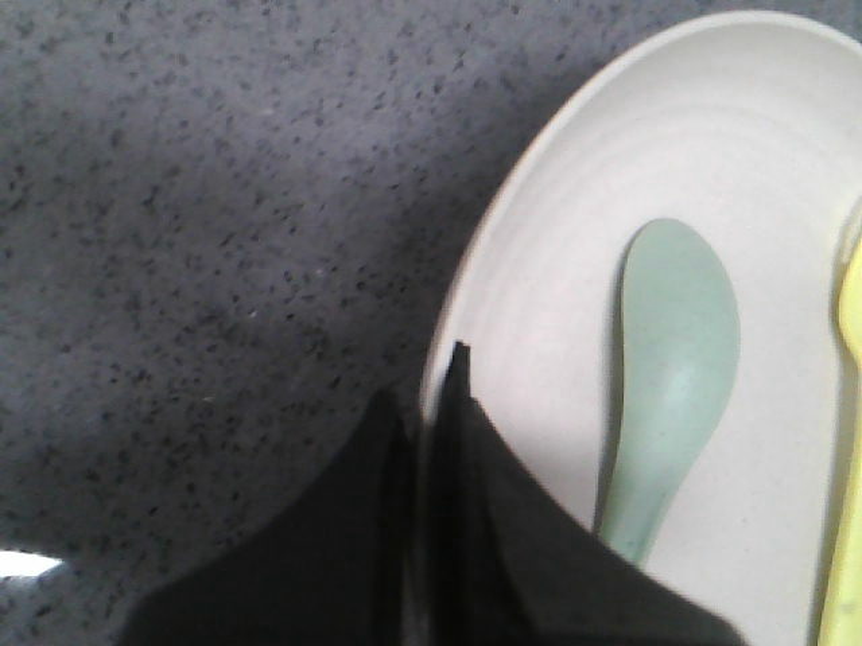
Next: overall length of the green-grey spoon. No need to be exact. 3 in
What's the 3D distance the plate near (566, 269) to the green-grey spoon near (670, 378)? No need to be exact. 2 in
